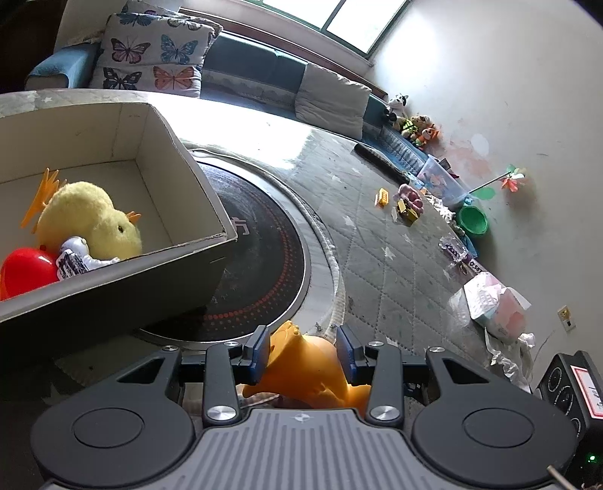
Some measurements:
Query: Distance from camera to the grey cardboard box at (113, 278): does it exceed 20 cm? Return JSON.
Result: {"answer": false}
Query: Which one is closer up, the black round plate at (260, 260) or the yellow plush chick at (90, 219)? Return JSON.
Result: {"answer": "yellow plush chick"}
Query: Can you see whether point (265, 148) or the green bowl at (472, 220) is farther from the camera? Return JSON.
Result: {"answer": "green bowl at (472, 220)"}
